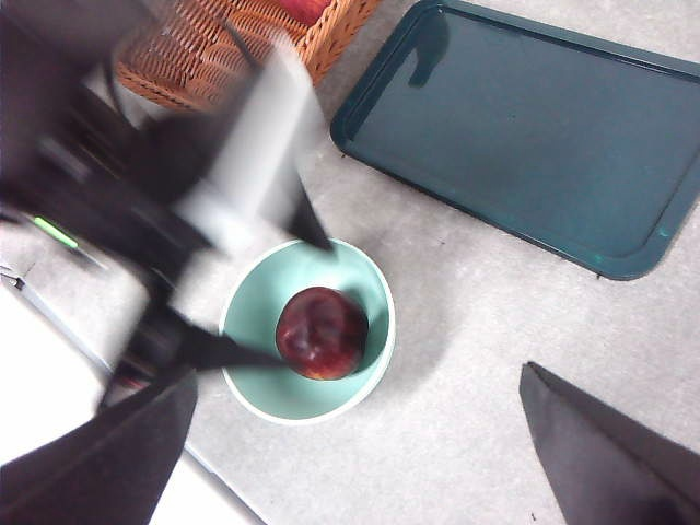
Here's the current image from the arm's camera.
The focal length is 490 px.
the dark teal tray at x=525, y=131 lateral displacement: 123 mm right.
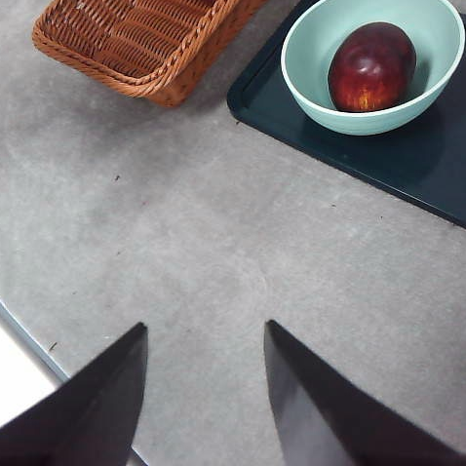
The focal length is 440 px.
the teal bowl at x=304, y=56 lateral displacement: 78 mm right.
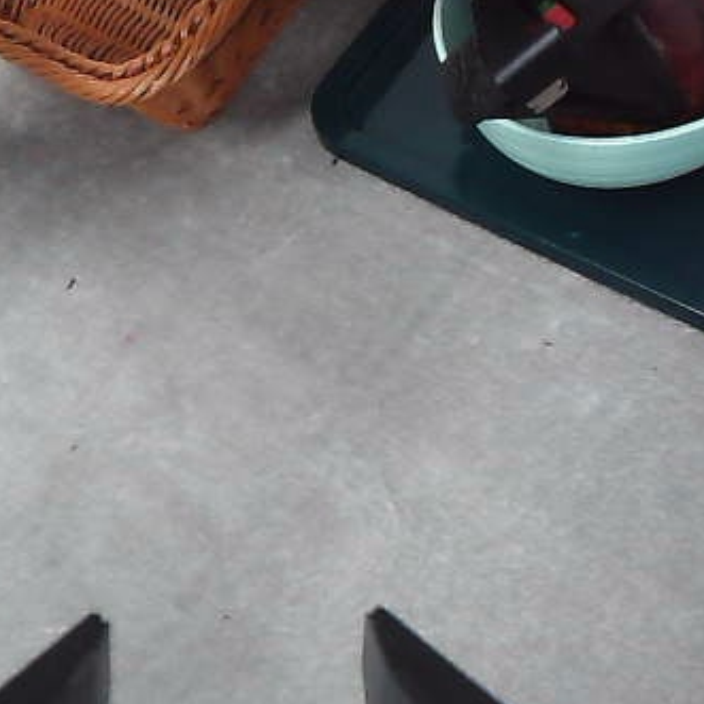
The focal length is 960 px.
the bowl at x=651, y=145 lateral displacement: 123 mm right.
